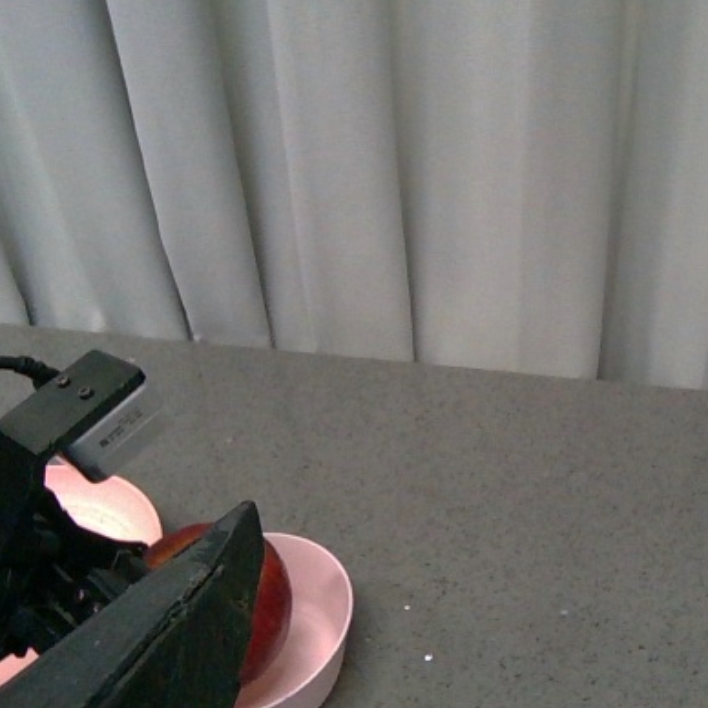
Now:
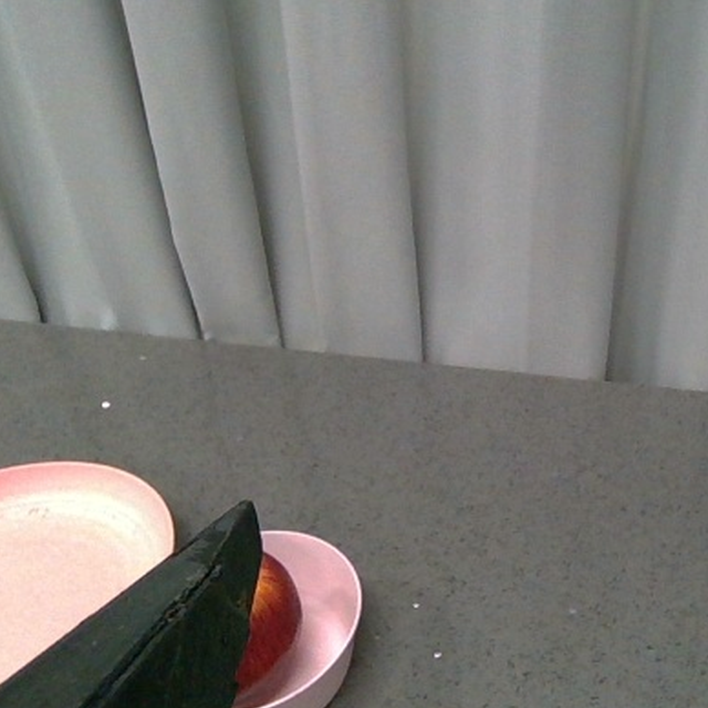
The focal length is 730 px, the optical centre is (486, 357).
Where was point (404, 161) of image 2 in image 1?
[393, 160]
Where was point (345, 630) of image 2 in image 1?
[336, 632]
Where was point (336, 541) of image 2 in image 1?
[327, 542]
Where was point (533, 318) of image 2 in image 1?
[525, 317]
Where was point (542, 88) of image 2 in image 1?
[531, 86]
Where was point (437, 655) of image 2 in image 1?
[427, 658]
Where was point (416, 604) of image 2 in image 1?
[407, 606]
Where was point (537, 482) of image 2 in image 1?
[529, 482]
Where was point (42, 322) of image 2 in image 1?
[31, 324]
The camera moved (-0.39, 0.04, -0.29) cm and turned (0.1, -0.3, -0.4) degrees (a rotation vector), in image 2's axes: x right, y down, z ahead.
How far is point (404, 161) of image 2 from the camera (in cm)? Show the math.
Match in image 1: (393, 160)
Lens distortion: small
With the camera's turn undone = (393, 160) rotated by (-0.1, 0.3, 0.4) degrees = (398, 161)
Disparity in x = 398 - 404 = -6 px, too small to triangulate
Estimated depth ≈ 60.2 cm
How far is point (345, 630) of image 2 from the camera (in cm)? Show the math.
Match in image 1: (336, 632)
Lens distortion: small
With the camera's turn undone = (336, 632) rotated by (-0.1, 0.3, 0.4) degrees = (338, 632)
Disparity in x = 338 - 345 = -7 px, too small to triangulate
Estimated depth ≈ 41.7 cm
